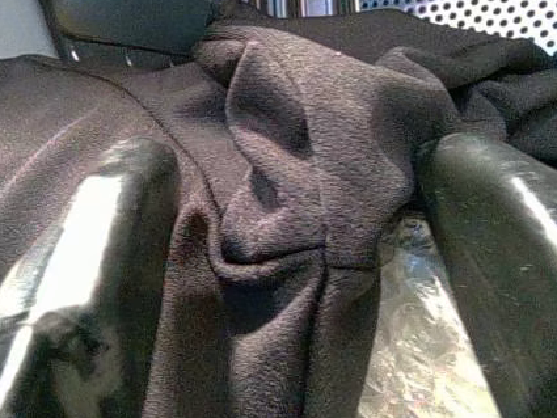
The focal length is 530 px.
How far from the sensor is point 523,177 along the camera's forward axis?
7.5 centimetres

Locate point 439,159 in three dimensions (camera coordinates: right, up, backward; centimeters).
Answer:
(2.7, 0.9, -9.3)

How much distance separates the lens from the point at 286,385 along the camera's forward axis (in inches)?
3.73

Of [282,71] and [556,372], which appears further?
[282,71]

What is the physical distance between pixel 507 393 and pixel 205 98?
3.69 inches

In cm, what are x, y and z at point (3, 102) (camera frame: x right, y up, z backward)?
(-8.5, 3.3, -15.5)

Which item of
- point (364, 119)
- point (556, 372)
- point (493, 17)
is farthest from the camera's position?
point (493, 17)

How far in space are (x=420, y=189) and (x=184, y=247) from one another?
45 mm

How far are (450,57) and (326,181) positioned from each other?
0.196 feet

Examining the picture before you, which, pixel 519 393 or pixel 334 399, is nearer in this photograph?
pixel 519 393

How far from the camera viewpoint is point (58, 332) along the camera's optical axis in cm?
5.5

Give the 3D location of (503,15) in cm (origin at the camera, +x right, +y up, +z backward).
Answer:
(25.0, 21.7, -60.3)

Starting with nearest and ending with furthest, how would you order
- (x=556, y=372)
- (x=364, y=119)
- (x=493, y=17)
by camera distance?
(x=556, y=372), (x=364, y=119), (x=493, y=17)

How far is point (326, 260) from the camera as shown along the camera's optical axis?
0.308ft

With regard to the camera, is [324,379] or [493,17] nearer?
[324,379]

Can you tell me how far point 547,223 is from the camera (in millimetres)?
69

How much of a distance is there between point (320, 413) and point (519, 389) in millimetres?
37

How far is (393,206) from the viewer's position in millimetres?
95

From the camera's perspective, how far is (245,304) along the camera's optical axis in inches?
3.93

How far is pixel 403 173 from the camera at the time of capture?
9.7 cm

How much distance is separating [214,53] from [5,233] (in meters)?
0.062

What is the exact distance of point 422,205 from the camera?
0.329 feet

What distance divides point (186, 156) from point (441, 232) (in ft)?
0.185
